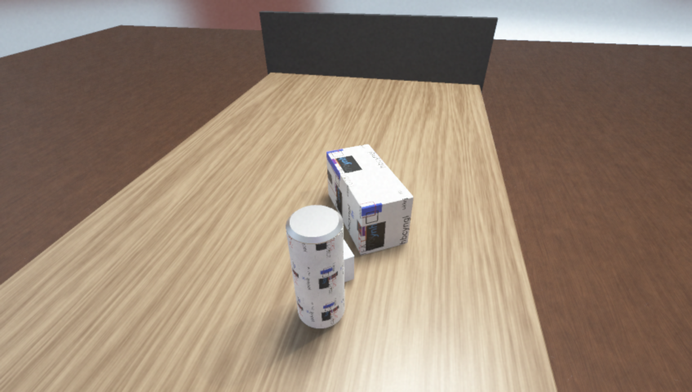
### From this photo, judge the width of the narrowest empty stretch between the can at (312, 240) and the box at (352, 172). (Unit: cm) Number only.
7.1

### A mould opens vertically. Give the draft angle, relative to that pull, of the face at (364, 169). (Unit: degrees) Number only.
90

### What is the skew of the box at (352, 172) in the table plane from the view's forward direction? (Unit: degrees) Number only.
19

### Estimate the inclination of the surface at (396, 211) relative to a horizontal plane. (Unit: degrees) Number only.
90

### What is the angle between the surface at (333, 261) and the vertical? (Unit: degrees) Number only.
0

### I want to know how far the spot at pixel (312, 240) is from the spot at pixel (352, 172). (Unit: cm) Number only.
20.0

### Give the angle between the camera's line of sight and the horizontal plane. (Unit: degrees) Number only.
36

